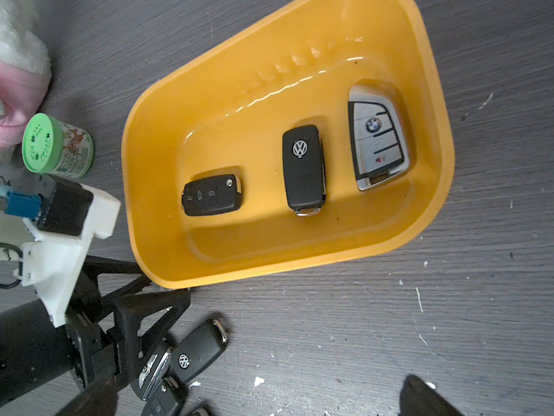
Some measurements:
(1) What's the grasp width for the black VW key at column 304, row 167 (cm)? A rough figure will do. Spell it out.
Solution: three centimetres
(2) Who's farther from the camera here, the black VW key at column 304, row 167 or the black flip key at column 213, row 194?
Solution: the black flip key
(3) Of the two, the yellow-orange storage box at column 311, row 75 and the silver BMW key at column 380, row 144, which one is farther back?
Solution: the yellow-orange storage box
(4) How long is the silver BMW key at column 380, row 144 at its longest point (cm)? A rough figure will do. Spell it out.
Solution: six centimetres
